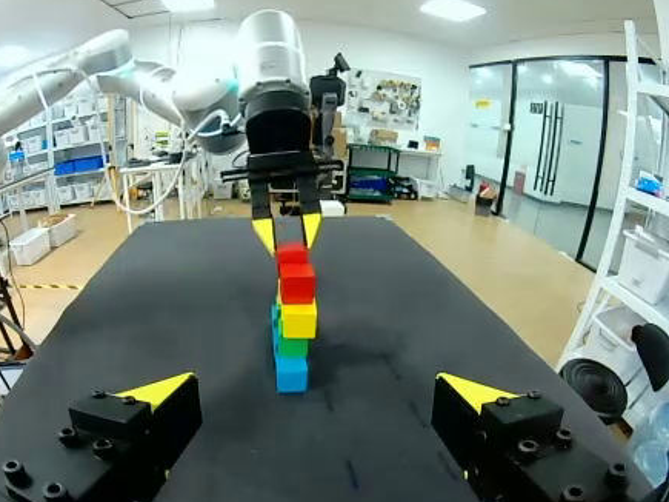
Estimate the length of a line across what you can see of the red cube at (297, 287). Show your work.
Physical size: about 3.7 cm
Edge pixels: (297, 264), (297, 304)
Size in pixels = 304 - 264 = 40 px
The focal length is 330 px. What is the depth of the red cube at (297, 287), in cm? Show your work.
Distance = focal length * physical size / size in pixels = 330 * 3.7 / 40 = 30.5 cm
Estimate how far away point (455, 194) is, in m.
4.750
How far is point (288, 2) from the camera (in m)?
3.042
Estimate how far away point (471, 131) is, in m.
4.612
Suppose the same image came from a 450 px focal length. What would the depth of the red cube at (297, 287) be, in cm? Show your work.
Distance = focal length * physical size / size in pixels = 450 * 3.7 / 40 = 41.6 cm
